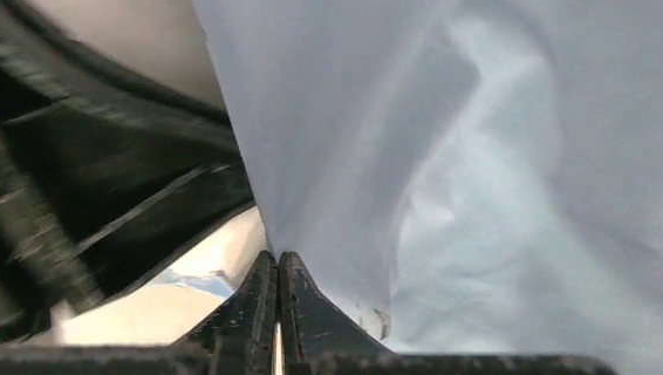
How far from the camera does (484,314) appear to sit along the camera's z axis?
35.5cm

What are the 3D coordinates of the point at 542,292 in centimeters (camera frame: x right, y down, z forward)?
(14.3, 7.2, 35.6)

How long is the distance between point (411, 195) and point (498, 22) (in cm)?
12.3

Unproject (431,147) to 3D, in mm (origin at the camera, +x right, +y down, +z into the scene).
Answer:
(65, -26, 341)

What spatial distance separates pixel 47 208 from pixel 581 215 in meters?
0.34

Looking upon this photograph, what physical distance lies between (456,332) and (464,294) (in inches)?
1.05

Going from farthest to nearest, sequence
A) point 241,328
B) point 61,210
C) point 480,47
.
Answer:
point 480,47
point 61,210
point 241,328

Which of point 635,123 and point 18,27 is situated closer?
point 18,27

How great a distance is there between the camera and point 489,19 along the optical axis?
0.34 m

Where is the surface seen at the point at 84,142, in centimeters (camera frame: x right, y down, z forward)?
(-6.4, -1.2, 12.5)

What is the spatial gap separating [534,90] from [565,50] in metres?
0.03

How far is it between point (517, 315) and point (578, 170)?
10.6 cm

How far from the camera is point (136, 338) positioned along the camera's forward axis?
0.36 meters

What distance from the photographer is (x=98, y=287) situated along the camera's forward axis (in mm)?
136

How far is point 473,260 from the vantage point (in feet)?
1.16

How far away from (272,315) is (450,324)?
28.6 cm

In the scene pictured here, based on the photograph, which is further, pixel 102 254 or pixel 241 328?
pixel 102 254

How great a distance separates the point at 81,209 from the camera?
130mm

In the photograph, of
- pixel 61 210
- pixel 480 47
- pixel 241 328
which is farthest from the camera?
pixel 480 47

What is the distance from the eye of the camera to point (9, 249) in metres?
0.12

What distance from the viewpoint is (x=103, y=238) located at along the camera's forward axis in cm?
13.5

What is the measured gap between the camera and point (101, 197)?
13.4cm

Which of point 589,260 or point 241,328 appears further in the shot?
point 589,260
